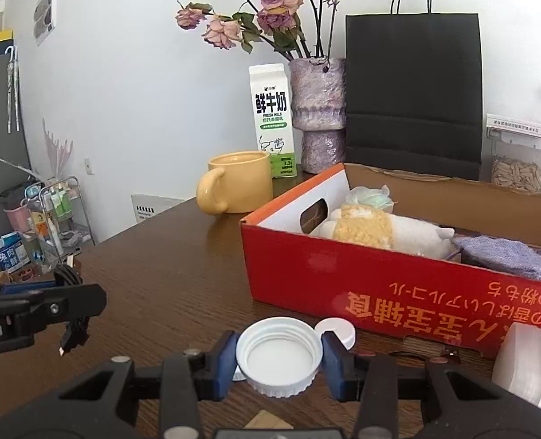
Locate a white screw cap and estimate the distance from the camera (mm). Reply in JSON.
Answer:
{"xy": [279, 359], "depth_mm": 116}

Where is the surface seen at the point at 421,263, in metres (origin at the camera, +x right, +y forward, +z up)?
(0.090, 0.182, -0.025)

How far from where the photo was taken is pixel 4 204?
1892 millimetres

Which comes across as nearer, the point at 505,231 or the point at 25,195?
the point at 505,231

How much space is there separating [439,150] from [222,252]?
406mm

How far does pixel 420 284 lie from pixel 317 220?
6.85 inches

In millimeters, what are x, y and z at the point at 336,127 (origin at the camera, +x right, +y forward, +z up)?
(127, 619, 181)

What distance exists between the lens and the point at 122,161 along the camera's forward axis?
1.281 metres

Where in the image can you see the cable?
(75, 326)

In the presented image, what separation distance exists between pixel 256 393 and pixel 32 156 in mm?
2695

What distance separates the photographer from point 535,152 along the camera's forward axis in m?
0.409

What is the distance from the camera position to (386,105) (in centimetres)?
54.5

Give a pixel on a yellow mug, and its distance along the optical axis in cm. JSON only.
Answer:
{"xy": [239, 182], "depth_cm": 47.0}

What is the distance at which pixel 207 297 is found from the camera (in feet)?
0.950

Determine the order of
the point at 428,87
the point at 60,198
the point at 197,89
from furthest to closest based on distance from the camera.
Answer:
the point at 60,198
the point at 197,89
the point at 428,87

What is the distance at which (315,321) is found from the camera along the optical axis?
24.2cm

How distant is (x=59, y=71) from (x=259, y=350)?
195.1 cm

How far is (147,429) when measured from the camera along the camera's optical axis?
159mm

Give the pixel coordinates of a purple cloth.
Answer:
[518,255]

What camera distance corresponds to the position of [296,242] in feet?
0.743

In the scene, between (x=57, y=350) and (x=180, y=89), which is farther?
(x=180, y=89)

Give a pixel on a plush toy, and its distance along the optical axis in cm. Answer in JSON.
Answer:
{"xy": [367, 224], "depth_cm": 27.2}

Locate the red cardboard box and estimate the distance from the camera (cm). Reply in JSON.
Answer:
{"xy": [367, 291], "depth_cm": 21.1}
